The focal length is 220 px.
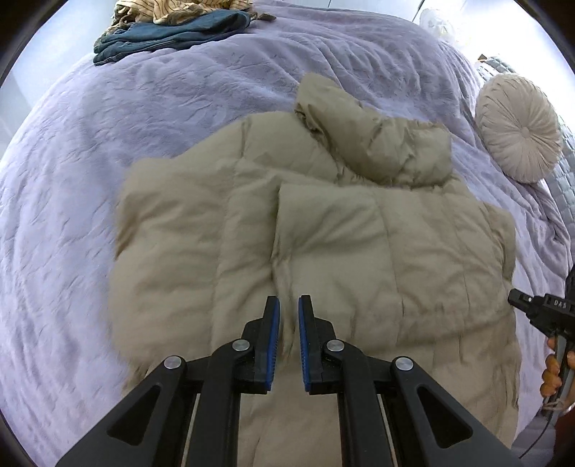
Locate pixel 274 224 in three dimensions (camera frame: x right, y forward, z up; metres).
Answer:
(-0.011, 0.171, 0.016)

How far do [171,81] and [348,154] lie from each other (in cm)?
24.7

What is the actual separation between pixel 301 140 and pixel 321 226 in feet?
0.288

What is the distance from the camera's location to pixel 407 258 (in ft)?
0.565

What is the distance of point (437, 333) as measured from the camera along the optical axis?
6.67 inches

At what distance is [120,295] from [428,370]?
281 mm

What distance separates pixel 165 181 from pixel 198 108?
121 mm

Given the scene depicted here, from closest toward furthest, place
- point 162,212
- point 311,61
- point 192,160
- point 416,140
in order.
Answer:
point 162,212
point 192,160
point 416,140
point 311,61

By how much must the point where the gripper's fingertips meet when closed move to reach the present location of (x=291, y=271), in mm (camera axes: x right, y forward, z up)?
(2, 31, 16)

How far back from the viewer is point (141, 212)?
0.146 metres

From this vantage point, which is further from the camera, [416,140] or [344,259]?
[416,140]

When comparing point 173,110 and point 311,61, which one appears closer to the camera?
point 173,110

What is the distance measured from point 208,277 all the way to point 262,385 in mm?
106

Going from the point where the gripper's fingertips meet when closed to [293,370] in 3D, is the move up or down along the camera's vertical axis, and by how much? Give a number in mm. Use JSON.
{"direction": "down", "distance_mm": 58}

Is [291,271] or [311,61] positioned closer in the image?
[291,271]

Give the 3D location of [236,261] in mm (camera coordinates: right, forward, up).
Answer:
(-39, 162, -12)

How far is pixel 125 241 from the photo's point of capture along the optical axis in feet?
0.453

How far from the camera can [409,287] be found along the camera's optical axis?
0.166 m

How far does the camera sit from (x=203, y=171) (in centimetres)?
16.7

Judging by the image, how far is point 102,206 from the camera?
163mm

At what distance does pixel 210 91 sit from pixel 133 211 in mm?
178

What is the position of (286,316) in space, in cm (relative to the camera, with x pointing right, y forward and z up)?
(-0.2, 15.6, -5.1)

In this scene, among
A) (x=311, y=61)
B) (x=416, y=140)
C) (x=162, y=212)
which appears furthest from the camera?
(x=311, y=61)

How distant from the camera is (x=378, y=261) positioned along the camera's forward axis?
16.8 centimetres

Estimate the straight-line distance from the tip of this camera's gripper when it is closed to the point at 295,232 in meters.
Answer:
0.055

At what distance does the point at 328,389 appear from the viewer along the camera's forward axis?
6.3cm

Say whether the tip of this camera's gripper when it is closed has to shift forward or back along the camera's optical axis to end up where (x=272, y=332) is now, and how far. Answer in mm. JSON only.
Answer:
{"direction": "back", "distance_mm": 45}
